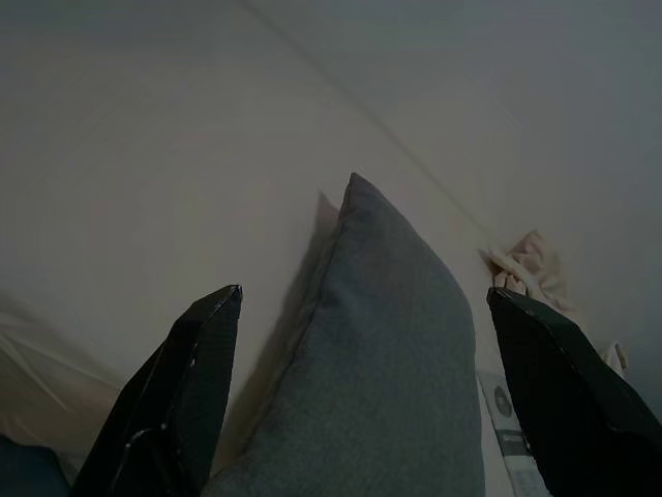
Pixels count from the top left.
* **pixel (x=304, y=410) range from camera (m):** 0.28
* **spatial distance pixel (x=132, y=266) to pixel (x=471, y=463) (m):** 0.34
* **camera proximity pixel (x=109, y=352) vs pixel (x=620, y=283):** pixel (x=109, y=352)
